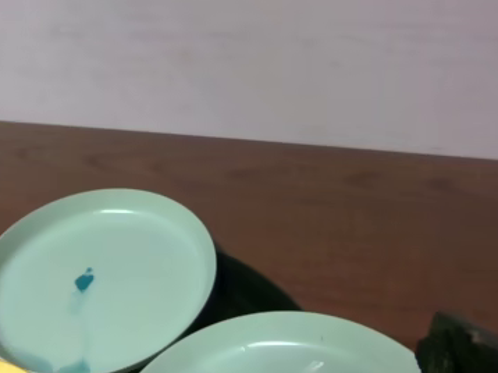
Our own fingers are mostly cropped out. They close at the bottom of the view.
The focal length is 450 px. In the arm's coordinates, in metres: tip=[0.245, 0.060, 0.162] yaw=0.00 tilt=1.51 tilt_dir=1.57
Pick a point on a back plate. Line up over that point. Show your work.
Back plate: at (93, 283)
Spot straight below the gripper: below the image
Offset right in the image ≈ -0.083 m
Offset up in the image ≈ 0.213 m
Image right, in the arm's axes = (cos(yaw), sin(yaw)) = (cos(0.00), sin(0.00)) = (1.000, 0.000)
Image up, in the arm's axes = (-sin(yaw), cos(yaw)) = (0.000, 1.000)
Move = offset right · image right + offset up · image up = -0.083 · (1.000, 0.000) + 0.213 · (0.000, 1.000) = (-0.083, 0.213) m
New position = tip + move = (0.245, 0.060) + (-0.083, 0.213) = (0.162, 0.273) m
Length of the move = √((-0.083)² + 0.213²) = 0.229 m
Lined up to begin with (within 0.02 m)? 0.229 ≥ 0.02, so no
